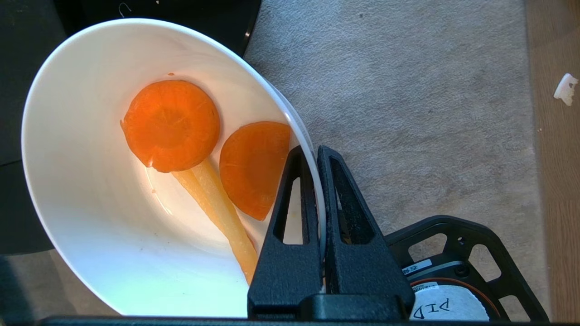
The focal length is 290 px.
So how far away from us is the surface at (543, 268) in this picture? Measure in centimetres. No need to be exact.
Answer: 79
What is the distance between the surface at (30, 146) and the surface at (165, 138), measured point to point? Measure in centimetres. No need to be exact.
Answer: 5
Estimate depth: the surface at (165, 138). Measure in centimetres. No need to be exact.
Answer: 13
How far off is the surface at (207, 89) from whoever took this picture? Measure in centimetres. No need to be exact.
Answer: 13
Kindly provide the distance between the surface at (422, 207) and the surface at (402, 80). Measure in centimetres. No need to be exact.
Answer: 34
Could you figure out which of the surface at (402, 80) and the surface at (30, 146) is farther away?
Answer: surface at (402, 80)
